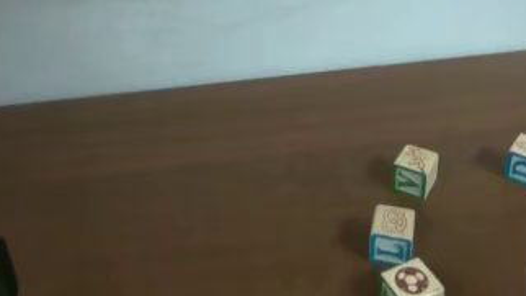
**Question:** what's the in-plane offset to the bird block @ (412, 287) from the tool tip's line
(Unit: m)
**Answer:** right: 0.088 meters; down: 0.201 meters

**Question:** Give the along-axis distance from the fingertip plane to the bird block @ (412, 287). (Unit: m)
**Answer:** around 0.175 meters

